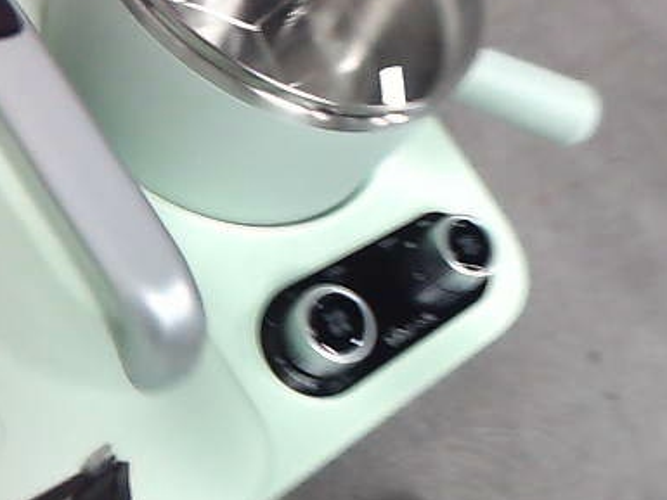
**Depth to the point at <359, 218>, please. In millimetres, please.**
365 millimeters

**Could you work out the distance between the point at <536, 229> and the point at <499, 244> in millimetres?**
110 millimeters

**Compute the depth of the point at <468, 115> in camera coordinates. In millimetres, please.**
516 millimeters

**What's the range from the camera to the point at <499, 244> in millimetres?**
396 millimeters

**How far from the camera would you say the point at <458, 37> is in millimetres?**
315 millimeters

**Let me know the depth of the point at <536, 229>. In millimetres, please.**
496 millimeters

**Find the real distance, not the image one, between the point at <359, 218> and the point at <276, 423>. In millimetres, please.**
106 millimeters

